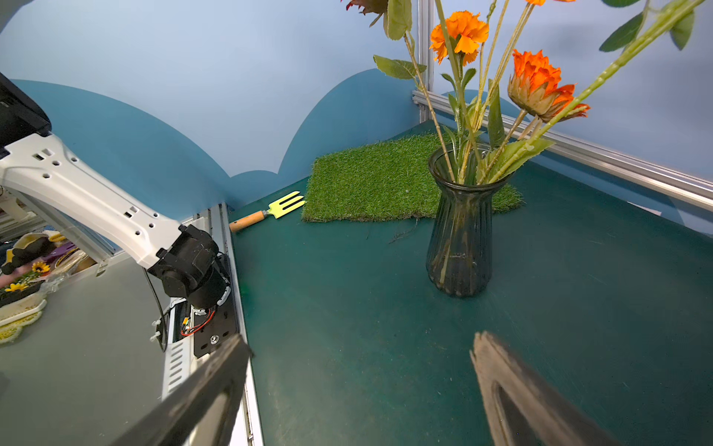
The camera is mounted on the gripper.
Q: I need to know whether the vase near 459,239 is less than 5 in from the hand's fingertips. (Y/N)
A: N
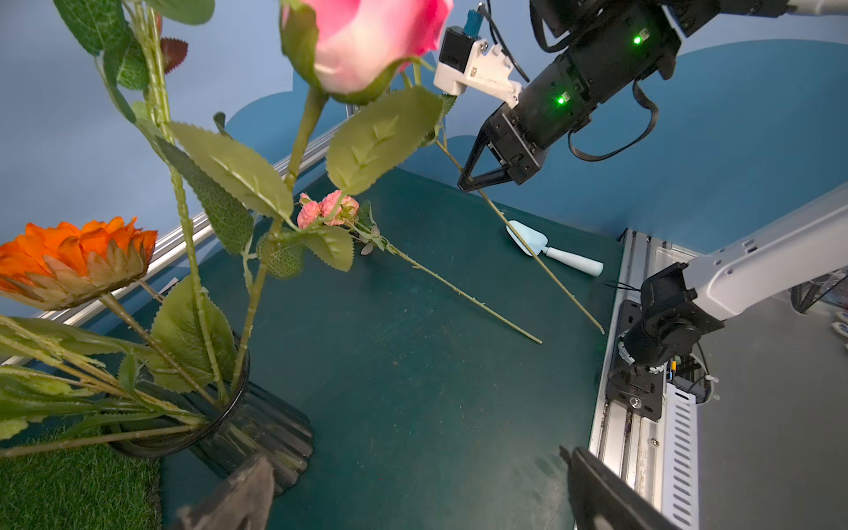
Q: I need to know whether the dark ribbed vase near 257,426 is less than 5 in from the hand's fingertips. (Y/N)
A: N
